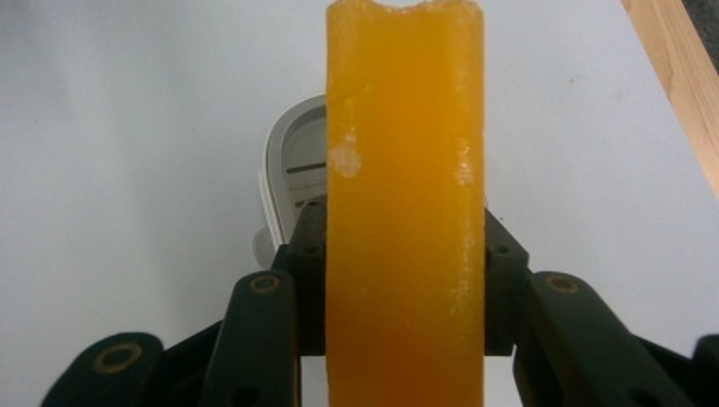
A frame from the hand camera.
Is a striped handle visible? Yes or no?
no
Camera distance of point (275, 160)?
roughly 16.0 centimetres
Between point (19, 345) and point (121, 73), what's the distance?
roughly 16.0 centimetres
